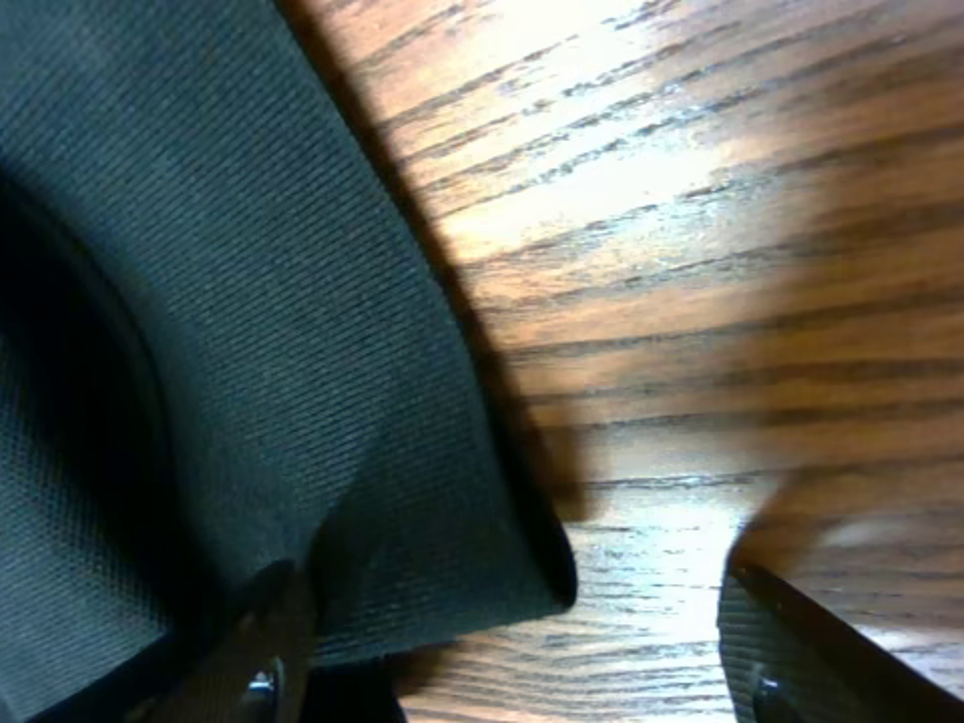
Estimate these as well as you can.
- What's the sideways correction so the jaws line up with the grey garment at (147, 109)? I need it in cm. No need to be exact. Positive means left.
= +5
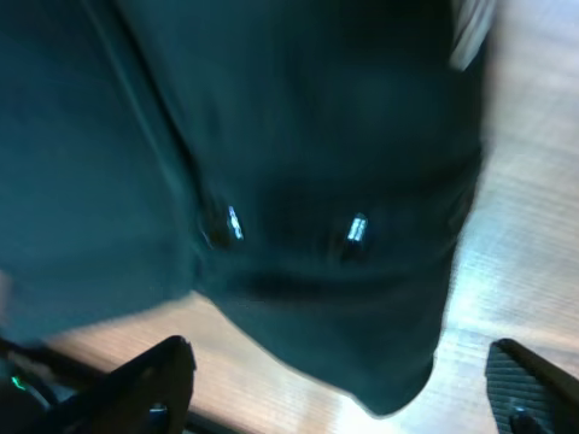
- What's the sideways correction so the jaws line up with the grey garment at (167, 116)? I need it in cm. No need to be exact. Positive means left.
= +7
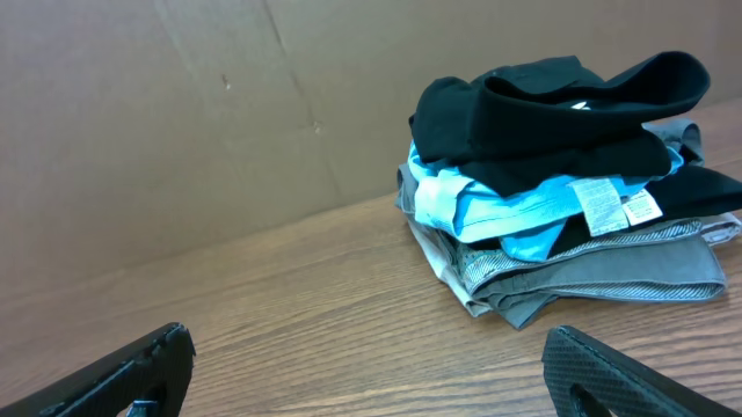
- What's the sideways correction so the jaws line up with the light blue shirt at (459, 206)? I need it in cm. No need to be exact. Count left as positive.
= -7
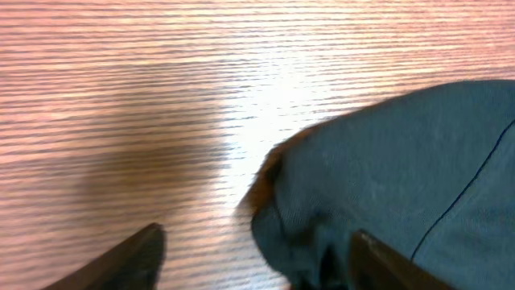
- What's the sideways correction so the jaws line up with the grey garment at (383, 174)? I need it in cm. No need to be exact. Positive means left.
= -7
